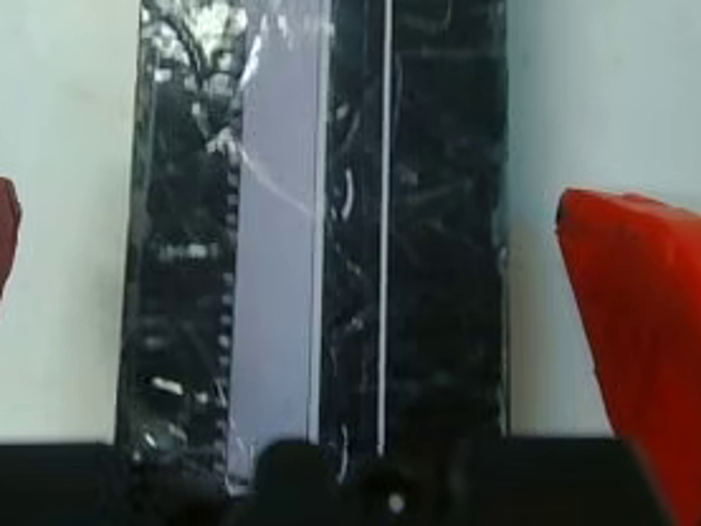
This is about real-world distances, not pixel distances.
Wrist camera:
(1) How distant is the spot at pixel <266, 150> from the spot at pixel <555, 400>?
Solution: approximately 6.3 cm
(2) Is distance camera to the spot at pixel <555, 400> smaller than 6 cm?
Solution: no
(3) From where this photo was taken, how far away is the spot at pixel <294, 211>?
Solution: approximately 11.5 cm
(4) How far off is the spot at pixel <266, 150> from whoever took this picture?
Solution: approximately 11.7 cm
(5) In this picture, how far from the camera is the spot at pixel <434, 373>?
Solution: approximately 11.0 cm
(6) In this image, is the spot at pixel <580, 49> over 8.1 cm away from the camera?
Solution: yes
